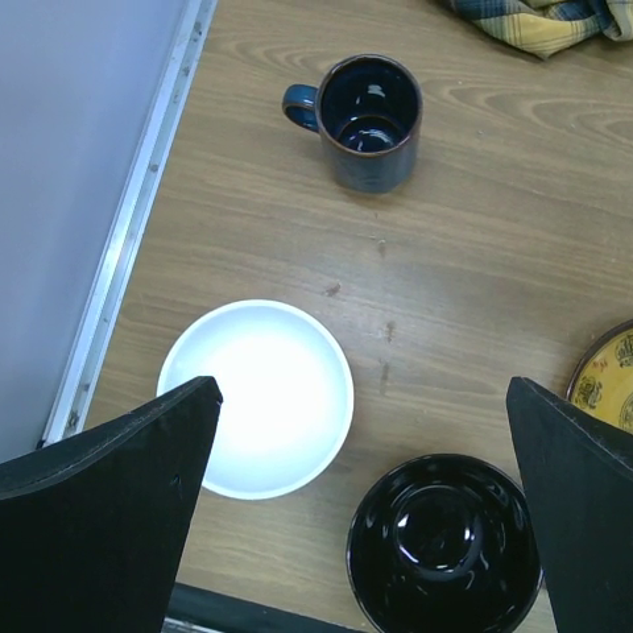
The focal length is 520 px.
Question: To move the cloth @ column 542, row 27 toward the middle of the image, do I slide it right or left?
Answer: left

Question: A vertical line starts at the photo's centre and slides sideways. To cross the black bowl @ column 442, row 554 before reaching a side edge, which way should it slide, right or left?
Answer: right

